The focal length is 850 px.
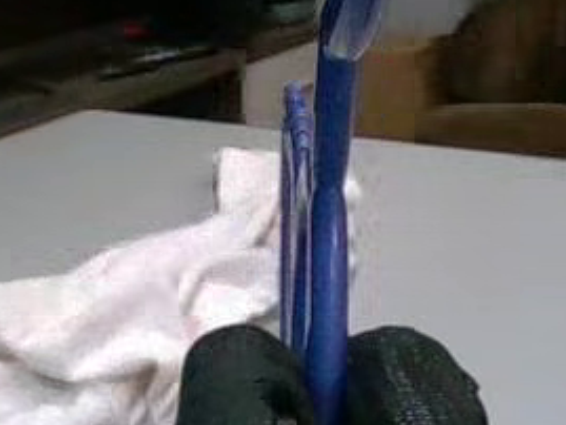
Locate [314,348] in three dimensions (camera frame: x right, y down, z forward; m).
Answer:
(0.003, 0.015, 0.093)

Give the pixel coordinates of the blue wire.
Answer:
(335,93)

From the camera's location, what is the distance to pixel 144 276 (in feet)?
1.41

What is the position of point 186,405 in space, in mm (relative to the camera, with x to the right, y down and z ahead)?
(-9, 18, 79)

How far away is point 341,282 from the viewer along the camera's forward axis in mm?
99

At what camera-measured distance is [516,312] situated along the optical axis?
0.48 metres

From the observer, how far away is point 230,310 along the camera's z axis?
43.1cm

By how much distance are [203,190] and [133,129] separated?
0.729 ft

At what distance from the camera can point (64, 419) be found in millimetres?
359

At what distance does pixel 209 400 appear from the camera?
7.7 cm

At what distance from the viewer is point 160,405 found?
0.38 m

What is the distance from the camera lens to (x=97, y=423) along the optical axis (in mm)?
363
